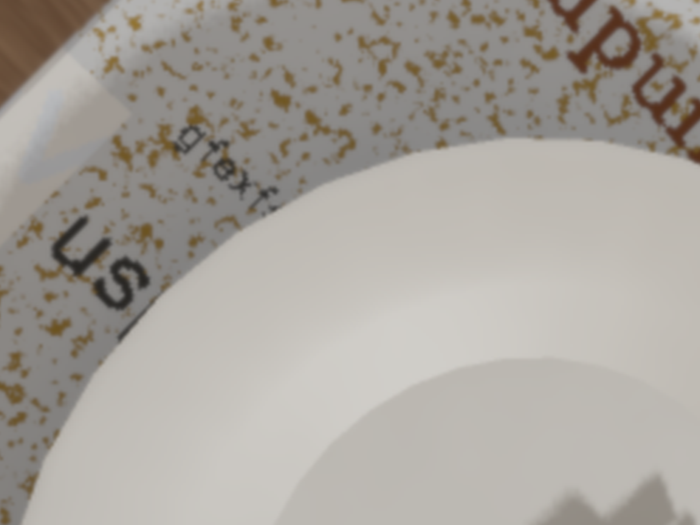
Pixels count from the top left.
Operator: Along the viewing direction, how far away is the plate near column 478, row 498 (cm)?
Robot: 23.6 cm.
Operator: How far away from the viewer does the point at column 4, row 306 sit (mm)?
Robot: Close to 233 mm.
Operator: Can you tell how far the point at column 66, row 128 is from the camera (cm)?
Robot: Depth: 23.4 cm.
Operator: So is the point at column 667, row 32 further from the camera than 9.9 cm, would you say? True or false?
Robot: true
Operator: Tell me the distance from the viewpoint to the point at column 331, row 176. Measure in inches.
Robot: Around 9.3 in.
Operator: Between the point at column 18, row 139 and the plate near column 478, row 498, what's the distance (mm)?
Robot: Approximately 128 mm.
